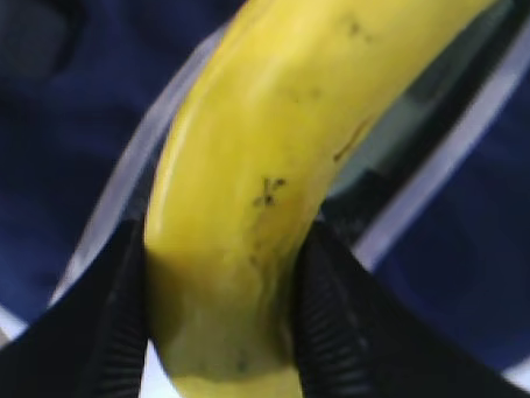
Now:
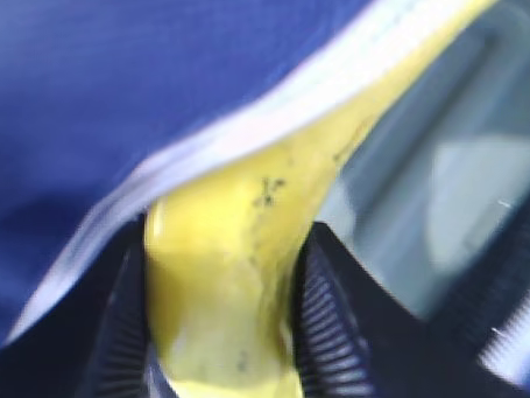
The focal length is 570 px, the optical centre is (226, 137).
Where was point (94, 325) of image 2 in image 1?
on the gripper
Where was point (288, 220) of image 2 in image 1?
moved
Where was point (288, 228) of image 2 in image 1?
moved
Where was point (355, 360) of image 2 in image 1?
on the gripper
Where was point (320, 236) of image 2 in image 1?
on the gripper
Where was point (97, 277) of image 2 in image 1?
on the gripper
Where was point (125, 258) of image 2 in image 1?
on the gripper
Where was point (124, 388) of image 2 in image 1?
on the gripper
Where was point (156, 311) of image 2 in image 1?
moved
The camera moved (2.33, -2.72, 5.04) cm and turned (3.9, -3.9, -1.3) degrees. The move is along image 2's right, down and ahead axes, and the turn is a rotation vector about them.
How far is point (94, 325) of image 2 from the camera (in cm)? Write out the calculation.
Same point in image 1: it moves with the camera, so can't triangulate
Estimated depth ≈ 7.9 cm
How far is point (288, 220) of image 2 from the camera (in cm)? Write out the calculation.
Same point in image 1: it moved, so can't triangulate
Estimated depth ≈ 9.8 cm
